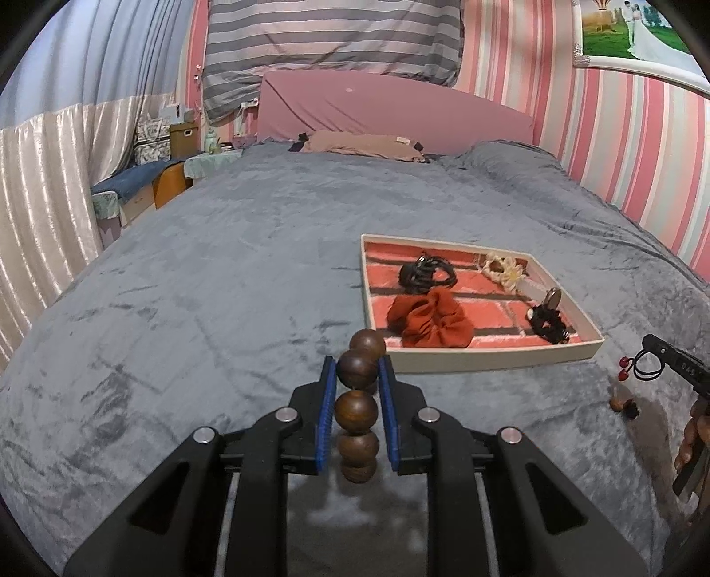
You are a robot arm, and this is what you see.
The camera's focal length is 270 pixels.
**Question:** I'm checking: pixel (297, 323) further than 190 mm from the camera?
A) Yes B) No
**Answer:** A)

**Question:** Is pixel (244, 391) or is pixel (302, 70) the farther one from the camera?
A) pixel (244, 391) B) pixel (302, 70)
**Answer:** B)

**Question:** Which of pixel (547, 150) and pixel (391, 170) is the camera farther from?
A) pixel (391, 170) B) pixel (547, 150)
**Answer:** B)

